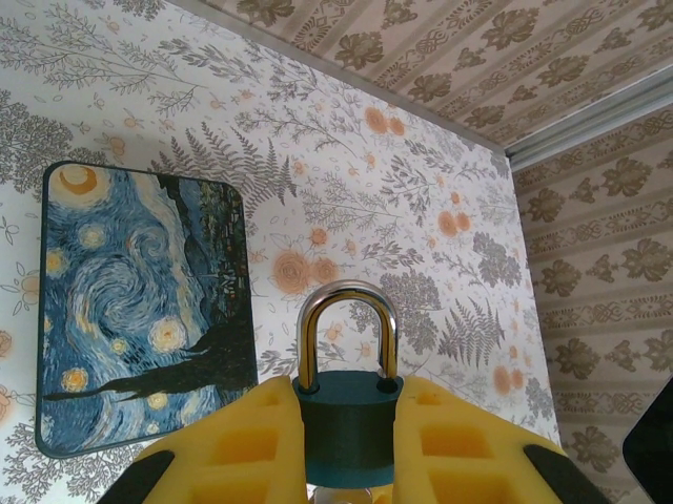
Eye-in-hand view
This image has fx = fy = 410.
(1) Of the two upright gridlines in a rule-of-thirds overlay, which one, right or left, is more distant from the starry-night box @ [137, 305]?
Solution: right
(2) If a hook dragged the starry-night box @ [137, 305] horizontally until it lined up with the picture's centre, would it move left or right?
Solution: right
